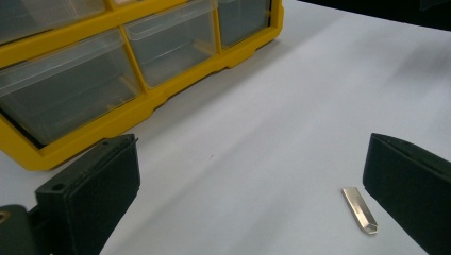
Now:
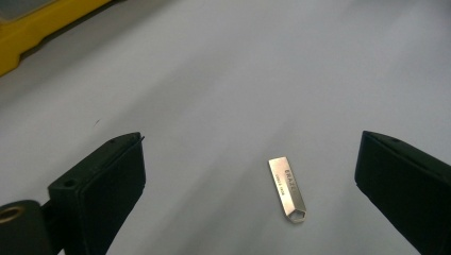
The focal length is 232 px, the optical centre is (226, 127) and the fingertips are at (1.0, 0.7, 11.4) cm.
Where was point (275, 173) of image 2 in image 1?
[349, 198]
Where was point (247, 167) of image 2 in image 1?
[326, 193]
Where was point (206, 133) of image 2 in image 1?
[292, 168]
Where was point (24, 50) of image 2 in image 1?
[157, 105]
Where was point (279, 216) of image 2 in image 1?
[356, 229]
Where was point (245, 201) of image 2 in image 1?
[329, 216]
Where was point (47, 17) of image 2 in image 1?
[174, 84]
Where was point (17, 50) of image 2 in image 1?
[154, 105]
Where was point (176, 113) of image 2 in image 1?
[267, 153]
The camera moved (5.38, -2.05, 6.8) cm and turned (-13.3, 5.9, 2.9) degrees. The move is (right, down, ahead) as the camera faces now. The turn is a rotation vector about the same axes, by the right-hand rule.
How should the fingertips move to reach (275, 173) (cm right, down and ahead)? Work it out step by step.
Same point in image 1: (349, 198)
Lens distortion: small
With the camera's turn undone = (349, 198) rotated by (13.3, -5.9, -2.9) degrees = (318, 135)
Shift in x = 318 − 275 = 43 px
Pixels from centre = 318 − 226 = 92 px
Depth = (focal length × move right − pixels from centre × move ahead) / shift = (232 × 5.38 − 92 × 6.8) / 43 = (1248.16 − 625.6) / 43 = 622.56 / 43 = 14.5 cm
Right of the camera = (x − centre x) × depth / focal length = (275 − 226) × 14.5 / 232 = 3.1 cm
Down from the camera = (y − centre y) × depth / focal length = (173 − 127) × 14.5 / 232 = 2.9 cm
From the fingertips = (right, down, depth) − fingertips = (3.1, 2.9, 14.5) − (1.0, 0.7, 11.4) = (2.1, 2.2, 3.1) cm
Between the fingers? no
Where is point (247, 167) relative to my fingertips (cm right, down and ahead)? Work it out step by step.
Same point in image 1: (326, 193)
Lens distortion: small
With the camera's turn undone = (326, 193) rotated by (13.3, -5.9, -2.9) degrees = (297, 132)
Shift in x = 297 − 247 = 50 px
Pixels from centre = 297 − 226 = 71 px
Depth = (focal length × move right − pixels from centre × move ahead) / shift = (232 × 5.38 − 71 × 6.8) / 50 = (1248.16 − 482.8) / 50 = 765.36 / 50 = 15.3 cm
Right of the camera = (x − centre x) × depth / focal length = (247 − 226) × 15.3 / 232 = 1.4 cm
Down from the camera = (y − centre y) × depth / focal length = (167 − 127) × 15.3 / 232 = 2.6 cm
From the fingertips = (right, down, depth) − fingertips = (1.4, 2.6, 15.3) − (1.0, 0.7, 11.4) = (0.4, 1.9, 3.9) cm
Between the fingers? no
